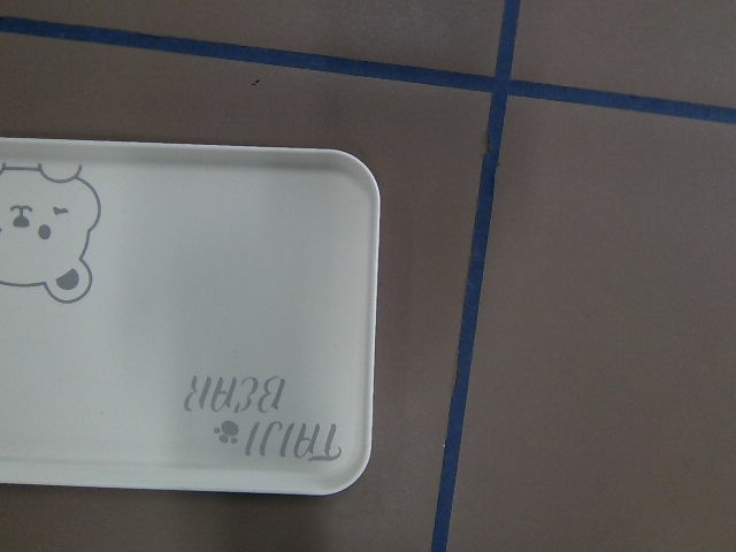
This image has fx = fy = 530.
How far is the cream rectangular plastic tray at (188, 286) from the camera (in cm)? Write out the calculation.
Actual span ≈ 22.6 cm
Edges: (178, 487), (190, 145)
Span in pixels = √((190 − 178)² + (487 − 145)²) = 342 px
Distance from the camera = focal length × actual span / span in pixels = 530 × 22.6 / 342 = 35.0 cm
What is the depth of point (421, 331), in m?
0.355
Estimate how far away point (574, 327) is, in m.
0.357
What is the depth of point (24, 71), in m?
0.346
